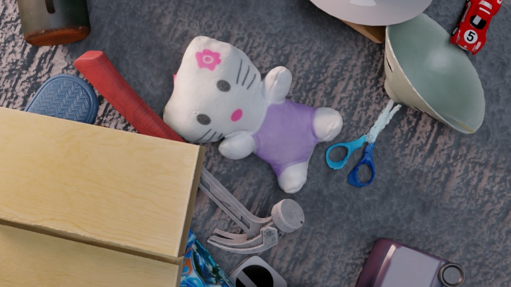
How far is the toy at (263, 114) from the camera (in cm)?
74.2
